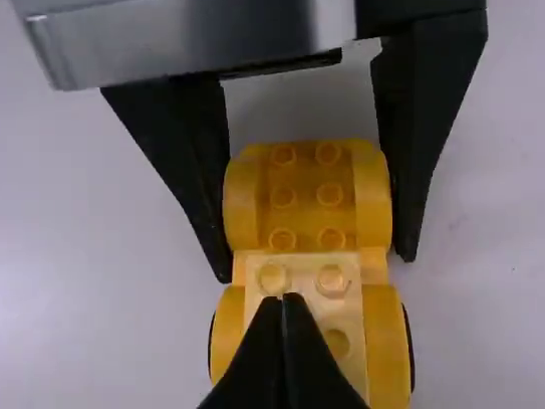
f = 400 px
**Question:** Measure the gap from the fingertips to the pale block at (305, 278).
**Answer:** Approx. 0.6 inches.

